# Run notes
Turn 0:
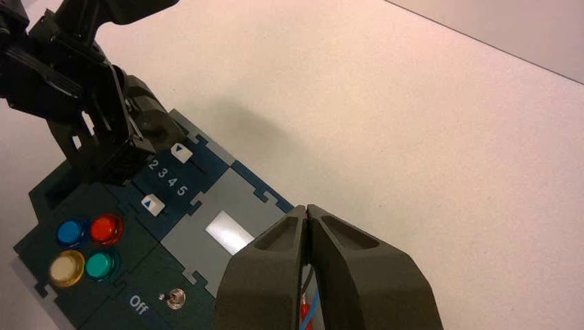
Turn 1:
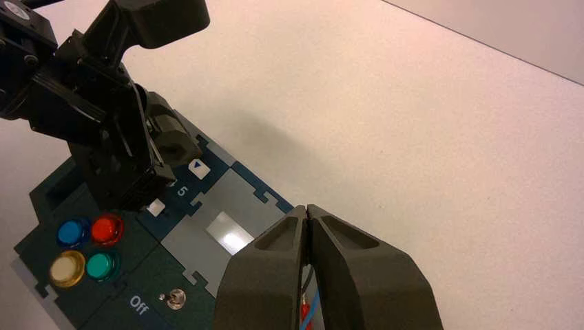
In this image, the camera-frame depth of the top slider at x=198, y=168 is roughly 30.3 centimeters.
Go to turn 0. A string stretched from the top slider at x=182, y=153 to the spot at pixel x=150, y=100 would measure 7.5 centimeters.
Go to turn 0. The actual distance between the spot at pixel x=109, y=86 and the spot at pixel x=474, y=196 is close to 40.2 centimeters.
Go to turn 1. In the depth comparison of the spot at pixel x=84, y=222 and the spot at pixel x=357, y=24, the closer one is the spot at pixel x=84, y=222.
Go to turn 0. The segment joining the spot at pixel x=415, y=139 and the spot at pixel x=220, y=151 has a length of 25.8 centimeters.
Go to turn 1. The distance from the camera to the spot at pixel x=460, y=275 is 33.5 centimeters.
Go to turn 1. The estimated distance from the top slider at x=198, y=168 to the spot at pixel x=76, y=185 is 13.6 centimeters.
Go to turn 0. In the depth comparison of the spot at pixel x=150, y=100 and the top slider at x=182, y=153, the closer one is the spot at pixel x=150, y=100.
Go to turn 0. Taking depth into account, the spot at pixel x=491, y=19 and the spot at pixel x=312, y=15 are 27.4 centimeters apart.
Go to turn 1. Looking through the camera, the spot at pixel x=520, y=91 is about 41.2 centimeters away.
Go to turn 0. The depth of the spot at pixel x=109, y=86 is 19.4 centimeters.
